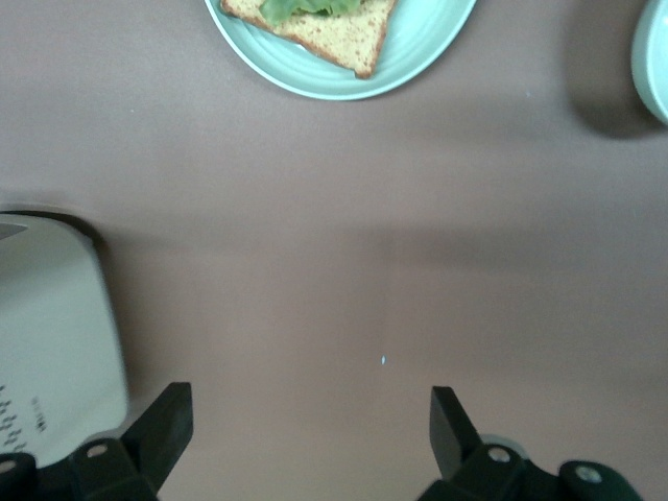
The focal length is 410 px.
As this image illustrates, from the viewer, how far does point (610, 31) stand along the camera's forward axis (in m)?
0.287

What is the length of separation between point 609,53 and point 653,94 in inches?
2.36

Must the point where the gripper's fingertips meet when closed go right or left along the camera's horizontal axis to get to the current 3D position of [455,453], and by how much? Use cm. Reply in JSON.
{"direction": "right", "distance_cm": 4.5}

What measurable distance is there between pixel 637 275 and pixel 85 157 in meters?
0.496

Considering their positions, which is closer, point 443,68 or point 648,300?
point 443,68

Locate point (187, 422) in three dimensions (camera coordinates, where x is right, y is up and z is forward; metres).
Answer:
(-0.055, -0.062, 0.148)

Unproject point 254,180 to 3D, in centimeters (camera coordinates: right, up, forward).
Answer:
(-7.2, 6.5, 35.0)

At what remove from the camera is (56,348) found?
0.324 meters

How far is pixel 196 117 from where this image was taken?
0.335 meters

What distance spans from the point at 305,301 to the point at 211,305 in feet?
0.311

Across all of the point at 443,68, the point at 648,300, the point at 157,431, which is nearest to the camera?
the point at 157,431

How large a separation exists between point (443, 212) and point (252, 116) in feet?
0.585

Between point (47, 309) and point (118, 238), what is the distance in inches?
3.56

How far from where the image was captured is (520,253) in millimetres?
352

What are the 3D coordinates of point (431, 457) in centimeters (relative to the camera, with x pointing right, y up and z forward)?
(10.4, -22.4, 44.4)

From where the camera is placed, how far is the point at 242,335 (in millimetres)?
409

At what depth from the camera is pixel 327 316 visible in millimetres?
391

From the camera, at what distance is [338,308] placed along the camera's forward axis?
0.387 metres

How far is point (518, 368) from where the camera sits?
39.4 centimetres

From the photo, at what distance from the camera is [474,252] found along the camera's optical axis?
35.5 cm

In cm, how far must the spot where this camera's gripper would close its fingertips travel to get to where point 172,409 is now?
5.5

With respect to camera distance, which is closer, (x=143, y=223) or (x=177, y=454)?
(x=177, y=454)

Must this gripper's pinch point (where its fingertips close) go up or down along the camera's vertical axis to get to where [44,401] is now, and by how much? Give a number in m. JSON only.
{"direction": "down", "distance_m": 0.053}

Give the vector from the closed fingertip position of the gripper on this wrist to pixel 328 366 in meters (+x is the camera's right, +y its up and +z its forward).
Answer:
(0.001, -0.052, 0.248)

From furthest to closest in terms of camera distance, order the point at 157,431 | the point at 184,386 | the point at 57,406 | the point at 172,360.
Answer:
1. the point at 172,360
2. the point at 57,406
3. the point at 184,386
4. the point at 157,431

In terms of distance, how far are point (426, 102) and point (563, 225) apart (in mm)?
156

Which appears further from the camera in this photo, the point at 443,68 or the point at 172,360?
the point at 172,360
